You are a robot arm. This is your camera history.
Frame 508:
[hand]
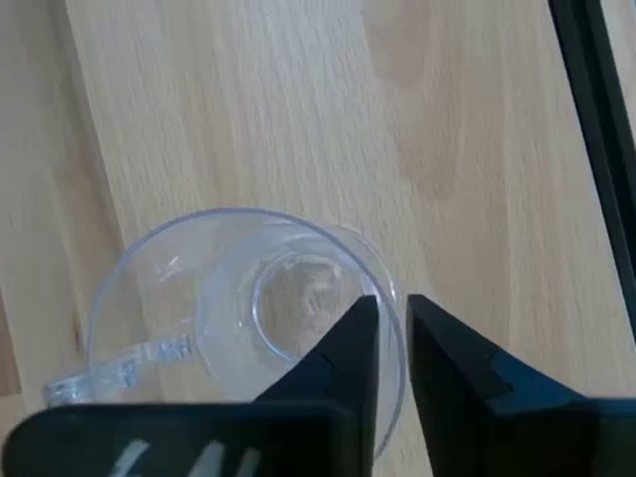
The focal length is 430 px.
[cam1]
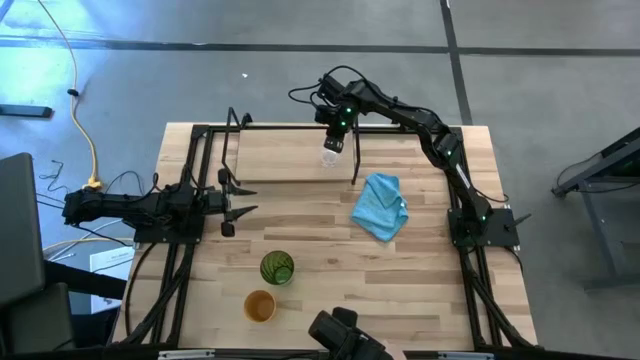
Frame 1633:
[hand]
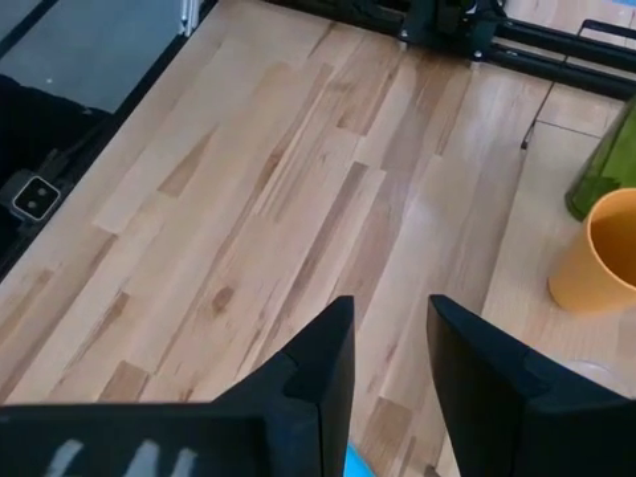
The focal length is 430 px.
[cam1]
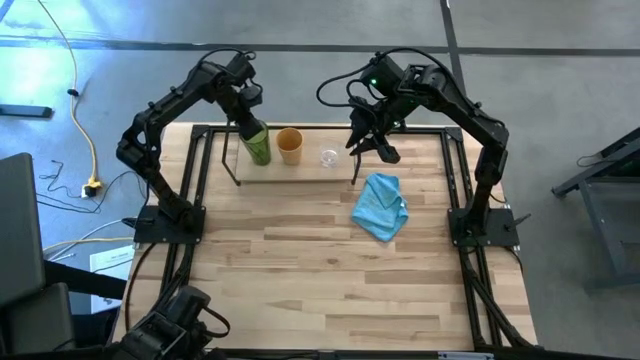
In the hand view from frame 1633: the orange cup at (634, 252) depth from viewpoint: 353 mm
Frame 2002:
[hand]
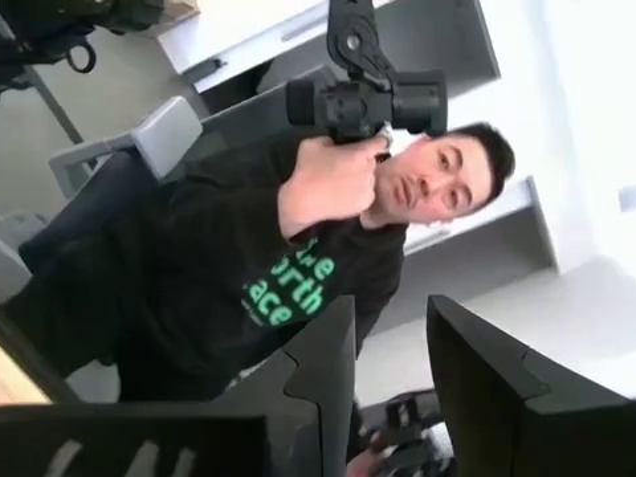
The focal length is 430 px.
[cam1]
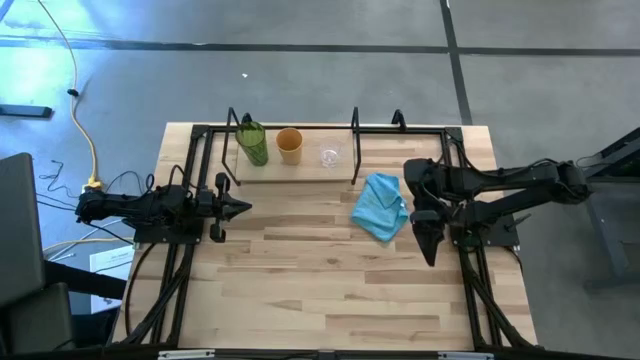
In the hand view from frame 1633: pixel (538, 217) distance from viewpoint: 440 mm
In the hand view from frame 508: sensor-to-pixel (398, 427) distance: 176 mm
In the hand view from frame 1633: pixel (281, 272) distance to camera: 497 mm
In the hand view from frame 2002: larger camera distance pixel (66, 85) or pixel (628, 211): Pixel (628, 211)
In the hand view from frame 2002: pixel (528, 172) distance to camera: 2551 mm
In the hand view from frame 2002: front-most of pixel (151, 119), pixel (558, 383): Pixel (558, 383)
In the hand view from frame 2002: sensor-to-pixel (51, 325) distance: 746 mm
